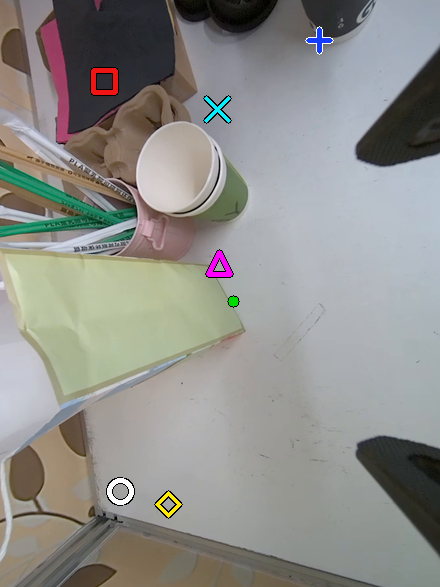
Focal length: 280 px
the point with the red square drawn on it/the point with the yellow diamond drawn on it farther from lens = point with the yellow diamond drawn on it
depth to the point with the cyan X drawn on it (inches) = 15.7
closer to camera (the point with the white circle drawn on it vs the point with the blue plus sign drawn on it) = point with the blue plus sign drawn on it
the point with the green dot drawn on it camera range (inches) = 15.8
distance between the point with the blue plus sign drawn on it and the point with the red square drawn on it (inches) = 10.7
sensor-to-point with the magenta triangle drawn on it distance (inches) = 16.0
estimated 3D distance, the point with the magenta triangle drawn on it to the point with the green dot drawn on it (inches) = 2.3
